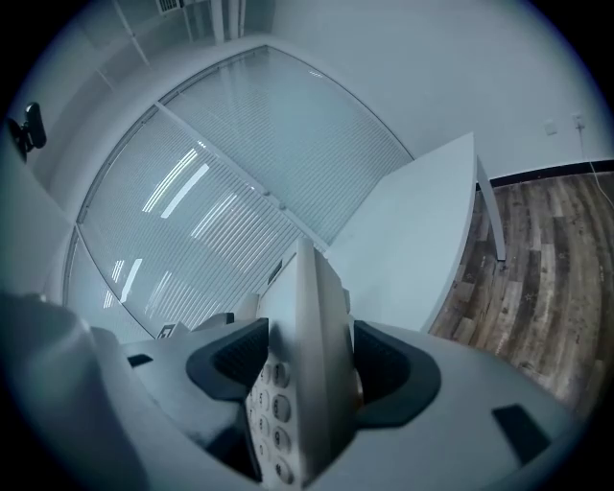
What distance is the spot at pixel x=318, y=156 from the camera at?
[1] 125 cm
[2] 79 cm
[2] 79 cm
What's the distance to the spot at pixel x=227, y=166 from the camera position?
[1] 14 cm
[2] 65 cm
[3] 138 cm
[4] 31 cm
[2] 65 cm
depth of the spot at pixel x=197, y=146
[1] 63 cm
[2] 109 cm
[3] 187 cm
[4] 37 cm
[1] 63 cm
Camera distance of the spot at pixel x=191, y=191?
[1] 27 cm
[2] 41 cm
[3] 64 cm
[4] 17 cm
[3] 64 cm
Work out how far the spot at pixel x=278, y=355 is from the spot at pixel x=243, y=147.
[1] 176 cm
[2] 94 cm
[2] 94 cm
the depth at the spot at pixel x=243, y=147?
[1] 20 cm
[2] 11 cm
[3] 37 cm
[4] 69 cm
[4] 69 cm
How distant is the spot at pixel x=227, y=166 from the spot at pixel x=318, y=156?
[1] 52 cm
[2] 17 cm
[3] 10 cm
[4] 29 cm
[1] 52 cm
